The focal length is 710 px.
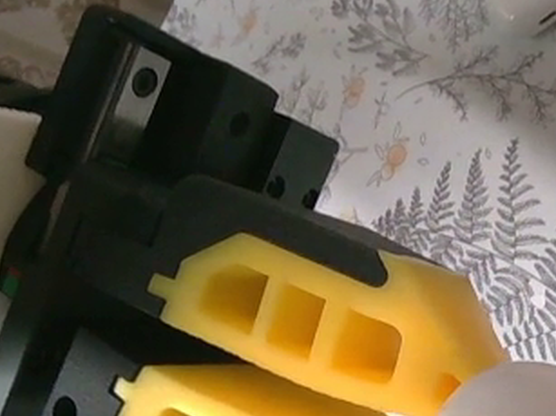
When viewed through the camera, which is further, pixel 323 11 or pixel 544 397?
pixel 323 11

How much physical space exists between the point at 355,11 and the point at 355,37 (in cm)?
1.7

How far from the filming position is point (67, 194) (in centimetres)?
13.1

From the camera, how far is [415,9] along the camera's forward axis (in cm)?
37.8

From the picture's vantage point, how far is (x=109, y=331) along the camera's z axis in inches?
5.21

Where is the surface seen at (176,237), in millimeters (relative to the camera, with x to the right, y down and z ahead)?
(-16, 5, 122)

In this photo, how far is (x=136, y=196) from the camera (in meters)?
0.12

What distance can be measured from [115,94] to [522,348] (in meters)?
0.20

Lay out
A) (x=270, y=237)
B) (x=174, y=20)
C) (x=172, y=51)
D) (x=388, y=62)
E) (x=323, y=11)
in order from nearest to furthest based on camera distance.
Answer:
(x=270, y=237), (x=172, y=51), (x=388, y=62), (x=323, y=11), (x=174, y=20)

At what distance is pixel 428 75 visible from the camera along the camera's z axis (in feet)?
1.18

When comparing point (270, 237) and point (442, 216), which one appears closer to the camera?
point (270, 237)

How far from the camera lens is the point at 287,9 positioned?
18.75 inches

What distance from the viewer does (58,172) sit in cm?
14.2

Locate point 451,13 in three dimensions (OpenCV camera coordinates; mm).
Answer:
(89, -99, 356)

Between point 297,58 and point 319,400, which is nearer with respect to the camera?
point 319,400

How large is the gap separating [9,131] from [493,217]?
0.722ft

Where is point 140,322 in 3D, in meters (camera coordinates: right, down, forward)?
(-0.025, 0.022, 0.138)

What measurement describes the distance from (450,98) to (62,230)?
0.25 metres

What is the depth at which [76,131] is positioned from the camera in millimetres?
140

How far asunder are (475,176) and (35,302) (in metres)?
0.23

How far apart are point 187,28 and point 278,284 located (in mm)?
493

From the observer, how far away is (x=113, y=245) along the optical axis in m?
0.13

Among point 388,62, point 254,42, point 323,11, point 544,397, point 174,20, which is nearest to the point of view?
point 544,397
